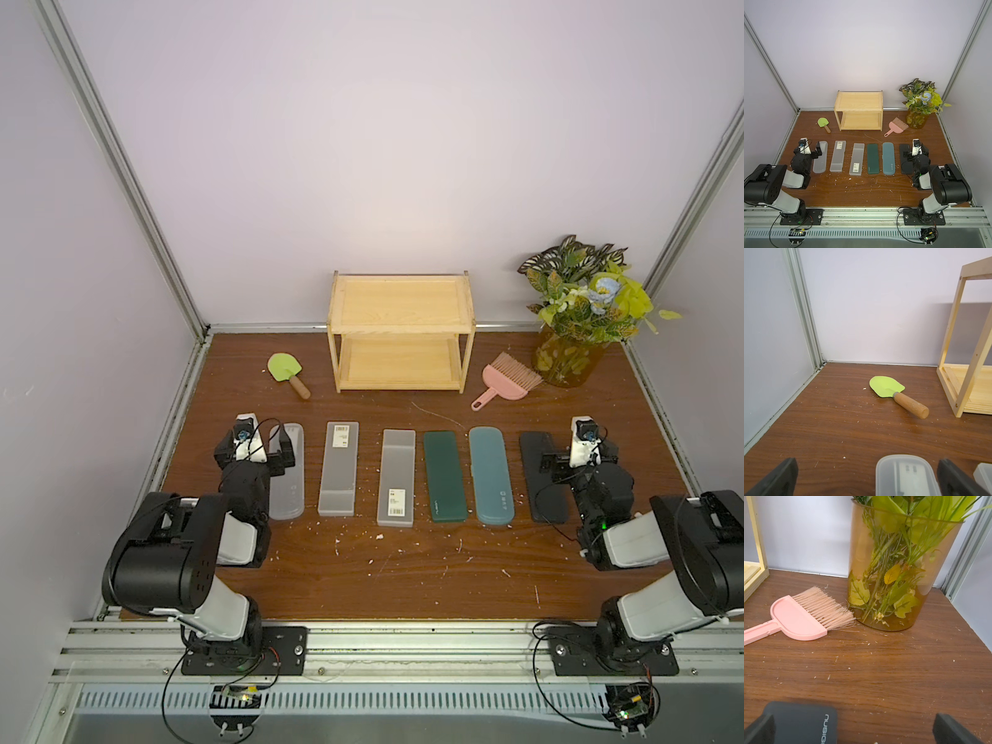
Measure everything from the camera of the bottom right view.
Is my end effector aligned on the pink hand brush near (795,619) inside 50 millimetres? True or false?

false

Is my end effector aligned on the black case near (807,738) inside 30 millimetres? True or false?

false

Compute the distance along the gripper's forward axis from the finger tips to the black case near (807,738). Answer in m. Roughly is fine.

0.03

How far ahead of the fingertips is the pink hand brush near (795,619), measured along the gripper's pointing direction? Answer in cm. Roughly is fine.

22

